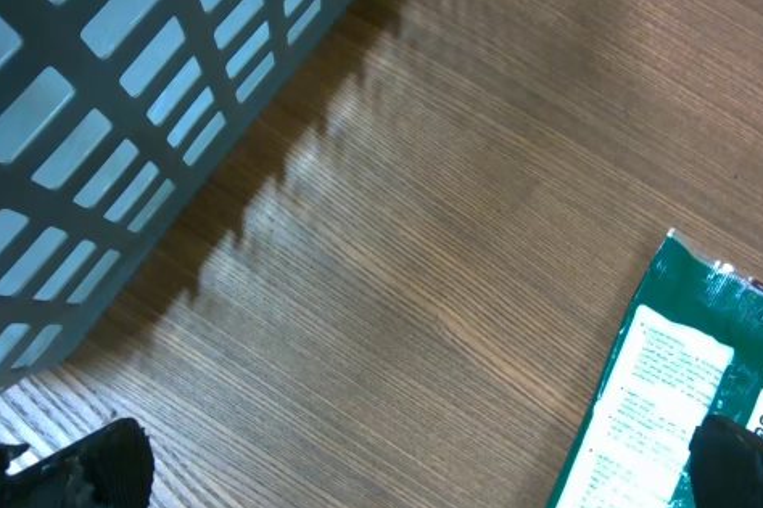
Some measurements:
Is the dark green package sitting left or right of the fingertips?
right
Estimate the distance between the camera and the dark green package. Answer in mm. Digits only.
266
